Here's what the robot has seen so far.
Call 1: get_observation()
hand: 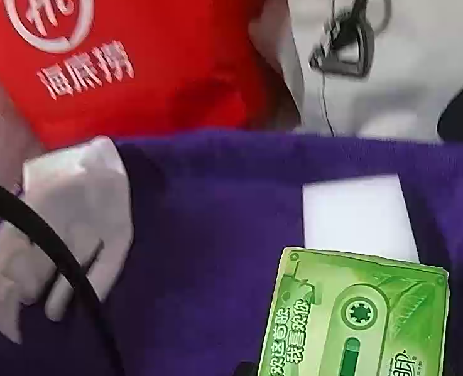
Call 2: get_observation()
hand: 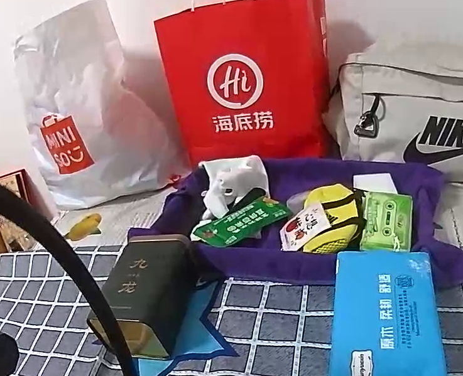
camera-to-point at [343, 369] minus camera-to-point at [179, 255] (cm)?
-16.2 cm
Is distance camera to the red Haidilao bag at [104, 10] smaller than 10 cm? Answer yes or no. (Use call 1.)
No
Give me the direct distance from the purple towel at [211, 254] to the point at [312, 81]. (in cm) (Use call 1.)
11.4 cm
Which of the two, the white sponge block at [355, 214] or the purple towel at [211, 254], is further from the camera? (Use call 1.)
The purple towel
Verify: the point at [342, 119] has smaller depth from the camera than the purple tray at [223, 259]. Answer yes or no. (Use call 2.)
No
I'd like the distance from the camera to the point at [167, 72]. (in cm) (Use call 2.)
58.5 cm
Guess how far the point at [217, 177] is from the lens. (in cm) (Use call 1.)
25.2 cm
